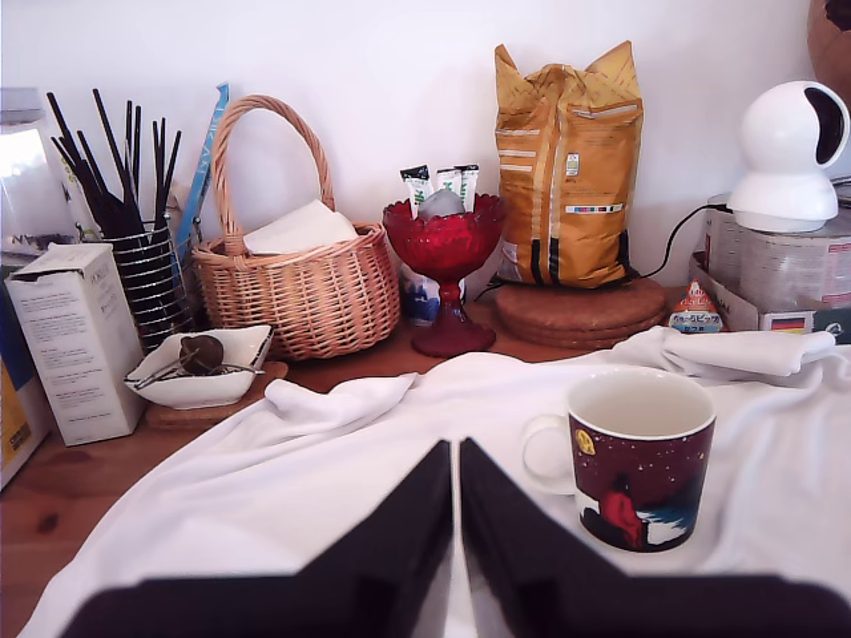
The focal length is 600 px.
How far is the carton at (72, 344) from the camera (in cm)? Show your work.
Physical size: about 9.2 cm
Edges: (32, 357), (134, 326)
Apparent size = sqrt((134 - 32)^2 + (357 - 326)^2) = 107 px
Depth = focal length * physical size / apparent size = 600 * 9.2 / 107 = 51.6 cm
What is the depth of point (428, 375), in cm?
54.7
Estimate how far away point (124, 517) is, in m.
0.392
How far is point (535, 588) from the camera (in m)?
0.066
